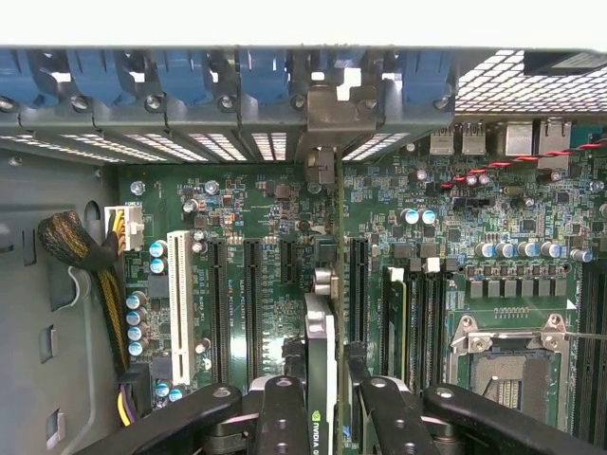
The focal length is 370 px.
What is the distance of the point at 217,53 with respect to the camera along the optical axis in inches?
3.92

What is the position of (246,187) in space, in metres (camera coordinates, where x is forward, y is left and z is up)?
(0.213, 0.032, 0.026)

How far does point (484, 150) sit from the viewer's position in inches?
7.94

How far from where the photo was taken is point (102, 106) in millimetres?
102

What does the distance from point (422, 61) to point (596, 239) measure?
0.206 metres

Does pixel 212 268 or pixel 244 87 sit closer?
pixel 244 87

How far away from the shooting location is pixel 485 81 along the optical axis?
13.4 cm

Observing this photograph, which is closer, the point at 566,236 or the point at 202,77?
the point at 202,77

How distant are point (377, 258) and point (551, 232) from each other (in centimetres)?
10.7

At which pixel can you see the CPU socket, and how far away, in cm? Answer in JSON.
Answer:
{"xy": [512, 360], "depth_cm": 22.6}

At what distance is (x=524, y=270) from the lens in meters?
0.223

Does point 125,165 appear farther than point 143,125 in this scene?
Yes

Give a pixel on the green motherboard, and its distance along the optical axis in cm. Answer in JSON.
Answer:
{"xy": [266, 190], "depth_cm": 21.3}

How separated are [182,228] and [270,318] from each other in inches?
2.88

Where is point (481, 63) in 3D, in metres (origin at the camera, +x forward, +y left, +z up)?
(0.117, -0.056, 0.053)

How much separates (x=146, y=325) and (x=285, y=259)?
89 millimetres

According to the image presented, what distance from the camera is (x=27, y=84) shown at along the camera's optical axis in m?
0.090

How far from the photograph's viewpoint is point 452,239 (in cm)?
21.9

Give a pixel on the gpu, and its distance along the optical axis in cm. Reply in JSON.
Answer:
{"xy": [321, 332], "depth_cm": 13.9}

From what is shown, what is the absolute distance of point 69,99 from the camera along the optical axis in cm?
10.1
